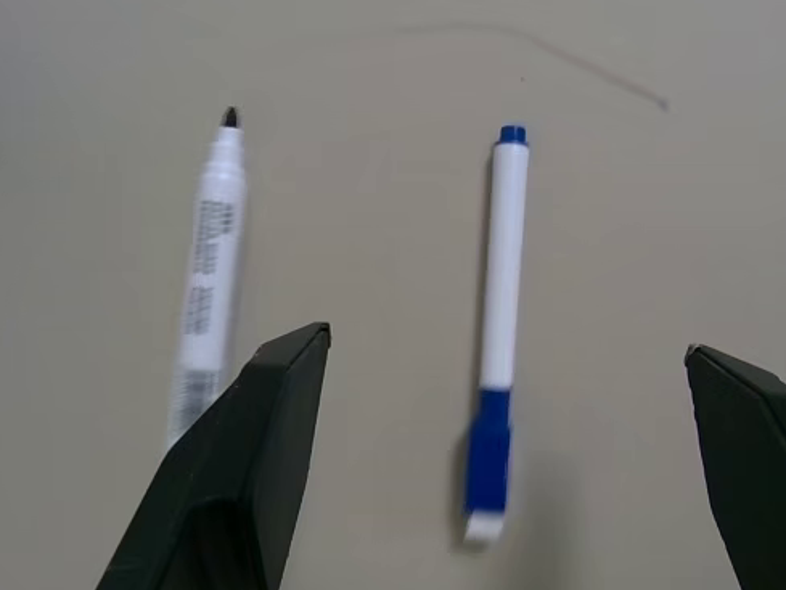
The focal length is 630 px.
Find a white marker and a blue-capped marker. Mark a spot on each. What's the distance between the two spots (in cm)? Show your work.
White marker: at (201, 368), depth ≈ 19.5 cm
Blue-capped marker: at (491, 430), depth ≈ 18.5 cm
Gap in the image plane ≈ 9.1 cm
Depth gap = 19.5 - 18.5 = 1.0 cm
Straight-line distance = √(gap in the image plane² + depth gap²) = √(9.1² + 1.0²) = 9.2 cm
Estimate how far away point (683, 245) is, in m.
0.190
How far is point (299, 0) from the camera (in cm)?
19.1
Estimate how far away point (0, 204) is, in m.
0.196
